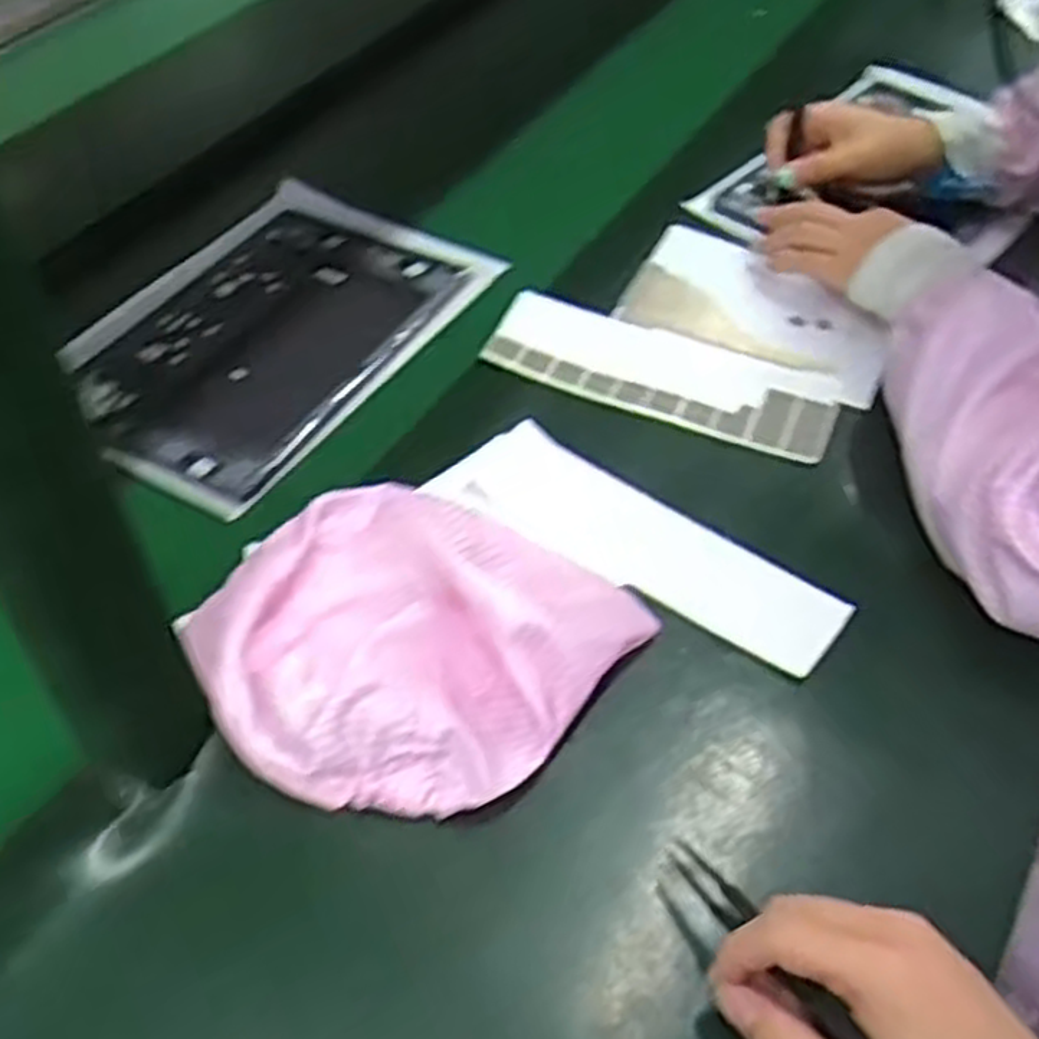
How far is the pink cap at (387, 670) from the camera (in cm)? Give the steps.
Edge pixels: (520, 534), (269, 785)
Actual size ~ 17.4 cm
Apparent size = sqrt((520 - 269)**2 + (785 - 534)**2) = 355 px
Focal length ~ 1070 px
Distance = focal length * actual size / apparent size = 1070 * 17.4 / 355 = 52.4 cm
